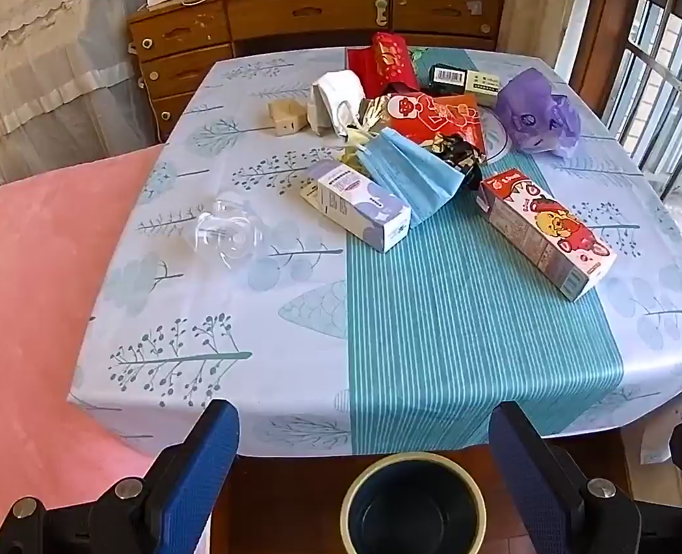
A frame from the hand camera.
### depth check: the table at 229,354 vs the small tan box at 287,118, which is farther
the small tan box

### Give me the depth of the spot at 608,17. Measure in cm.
68.0 centimeters

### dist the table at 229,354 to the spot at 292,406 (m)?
0.066 meters

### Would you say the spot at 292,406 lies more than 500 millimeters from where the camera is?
no

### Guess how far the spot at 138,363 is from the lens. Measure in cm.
29.4 centimeters

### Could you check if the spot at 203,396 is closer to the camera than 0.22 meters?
no

